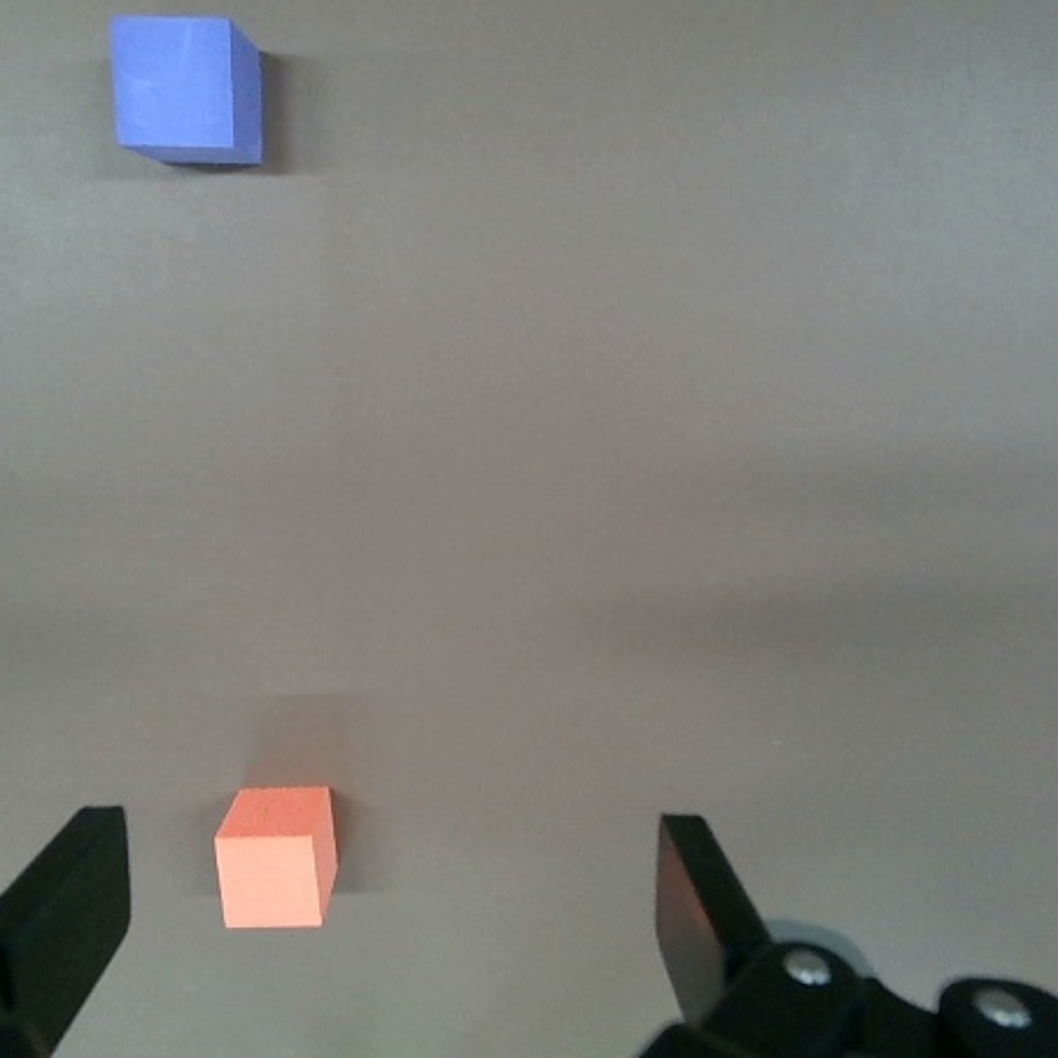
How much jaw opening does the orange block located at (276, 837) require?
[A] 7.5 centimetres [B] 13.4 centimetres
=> [A]
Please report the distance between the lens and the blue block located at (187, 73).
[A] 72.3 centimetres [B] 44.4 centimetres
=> [B]
